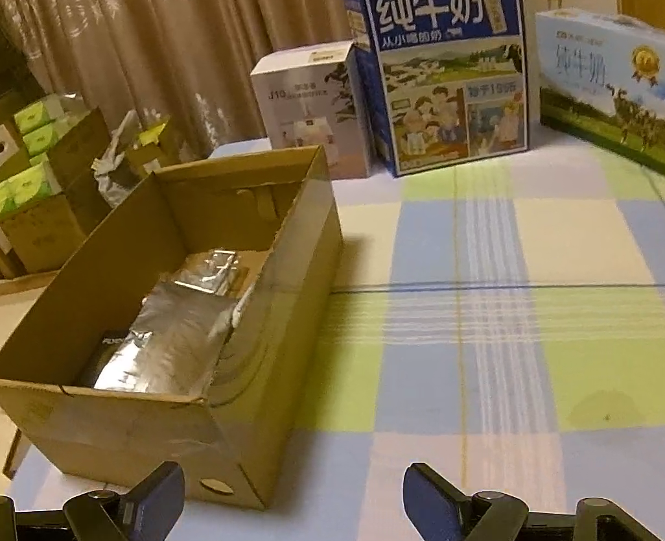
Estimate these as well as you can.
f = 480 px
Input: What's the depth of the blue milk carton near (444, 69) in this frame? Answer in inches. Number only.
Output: 23.7
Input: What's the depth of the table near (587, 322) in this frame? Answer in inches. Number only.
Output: 16.2
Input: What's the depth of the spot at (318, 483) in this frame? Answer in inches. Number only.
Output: 13.0
